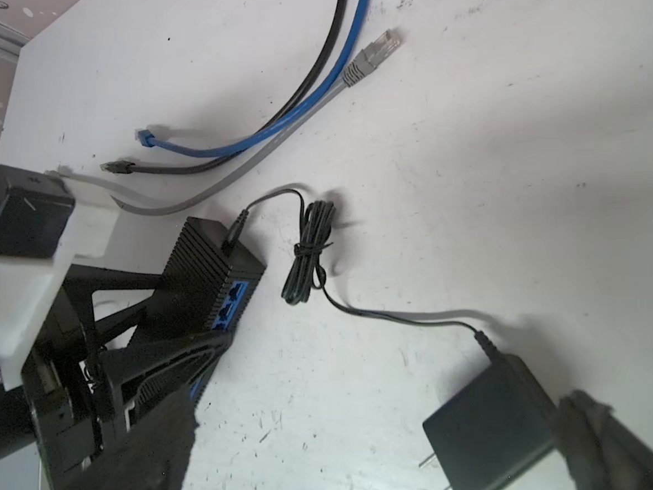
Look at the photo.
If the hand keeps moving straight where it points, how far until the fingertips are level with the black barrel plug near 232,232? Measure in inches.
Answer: 6.4
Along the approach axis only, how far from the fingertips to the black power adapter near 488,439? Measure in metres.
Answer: 0.031
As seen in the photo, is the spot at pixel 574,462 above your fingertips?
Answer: no
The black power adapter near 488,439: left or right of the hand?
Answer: right
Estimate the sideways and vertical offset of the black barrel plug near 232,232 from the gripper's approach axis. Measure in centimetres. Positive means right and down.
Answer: -10.0, 5.3
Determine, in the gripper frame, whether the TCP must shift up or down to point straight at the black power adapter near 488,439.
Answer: down
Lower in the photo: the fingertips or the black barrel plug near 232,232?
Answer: the fingertips
